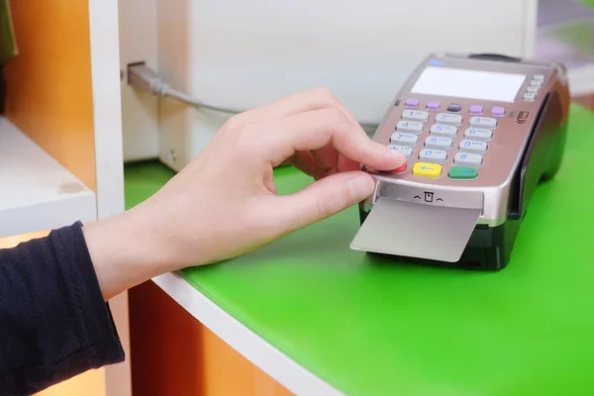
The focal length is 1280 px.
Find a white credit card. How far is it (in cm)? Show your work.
Position in the image: (416, 230)
Endpoints: (358, 231), (473, 230)
Span in the image = √((473 - 358)² + (231 - 230)²) = 115 px
Actual span ≈ 5.5 cm
Distance from the camera = focal length × actual span / span in the image = 1280 × 5.5 / 115 = 61.2 cm
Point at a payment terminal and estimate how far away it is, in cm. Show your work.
Position in the image: (465, 159)
Endpoints: (398, 258), (531, 60)
Span in the image = √((531 - 398)² + (258 - 60)²) = 239 px
Actual span ≈ 11.8 cm
Distance from the camera = focal length × actual span / span in the image = 1280 × 11.8 / 239 = 63.2 cm
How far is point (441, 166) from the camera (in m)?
0.63
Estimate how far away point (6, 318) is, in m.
0.59
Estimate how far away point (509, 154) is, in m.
0.63
